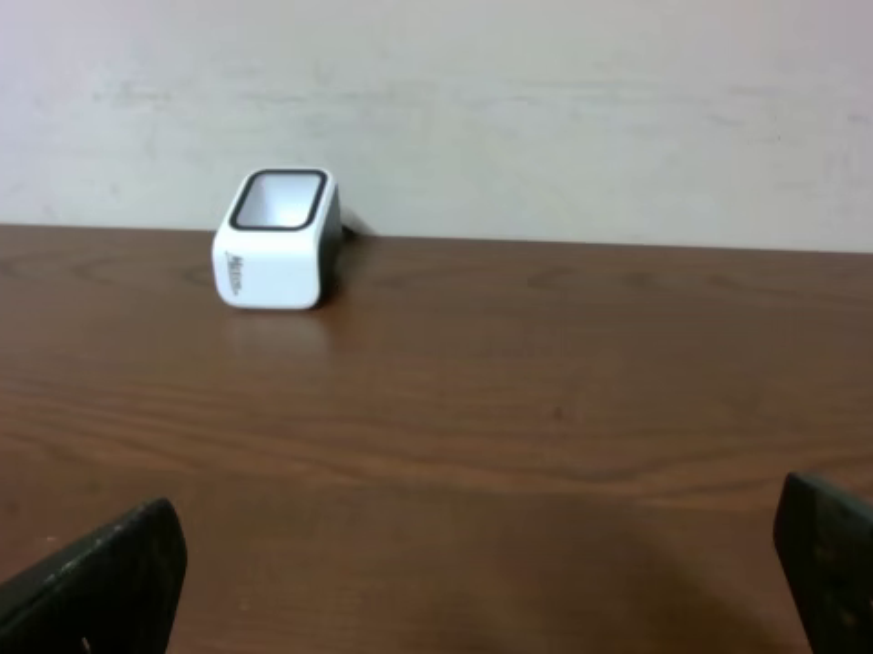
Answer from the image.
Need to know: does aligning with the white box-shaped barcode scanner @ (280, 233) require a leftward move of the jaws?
Yes.
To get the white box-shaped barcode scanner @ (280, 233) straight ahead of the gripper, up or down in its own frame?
To aim directly at the white box-shaped barcode scanner @ (280, 233), the end effector must shift, in its own frame, down.
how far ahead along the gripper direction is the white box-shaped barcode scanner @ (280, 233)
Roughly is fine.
The forward distance from the fingertips along the gripper's pointing direction to the white box-shaped barcode scanner @ (280, 233) is 0.38 m.
